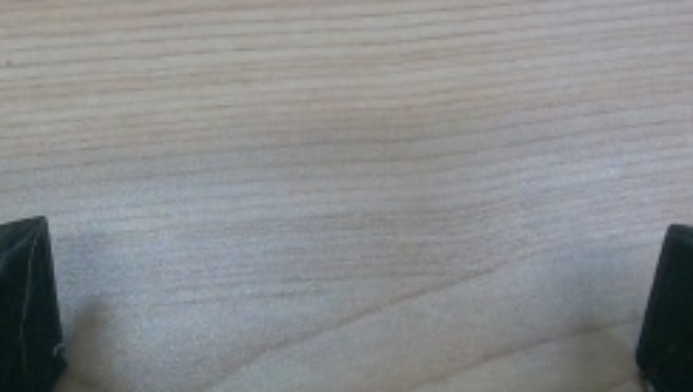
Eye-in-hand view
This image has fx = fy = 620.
In this image, the depth of pixel [288, 203] is roughly 11 cm.
Pixel [464, 166] is at a depth of 12 cm.
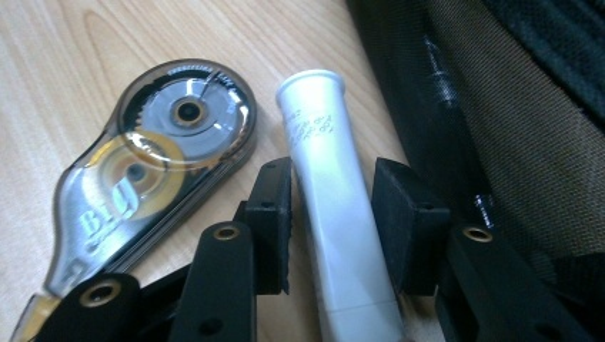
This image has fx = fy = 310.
In this image, the depth of pixel [60, 218] is roughly 9 cm.
Pixel [116, 143] is at a depth of 10 cm.
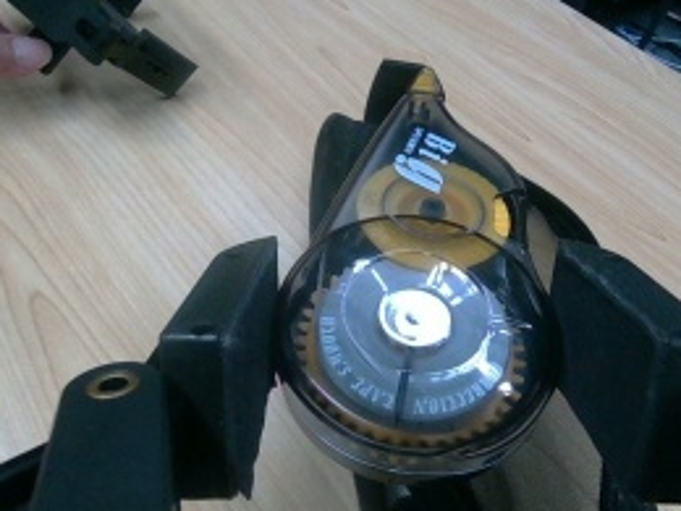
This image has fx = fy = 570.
In this image, the depth of pixel [556, 95] is roughly 39 cm.
Pixel [577, 381] is at a depth of 9 cm.
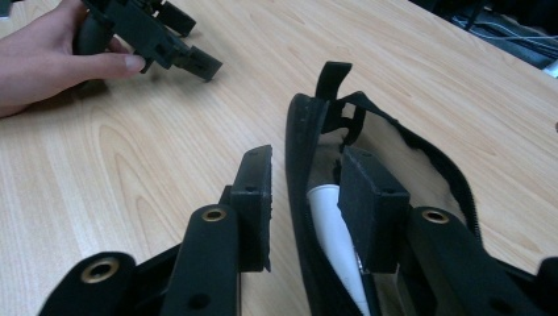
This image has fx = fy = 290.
In this image, the depth of pixel [232, 216] is roughly 7 cm.
Pixel [357, 98] is at a depth of 22 cm.
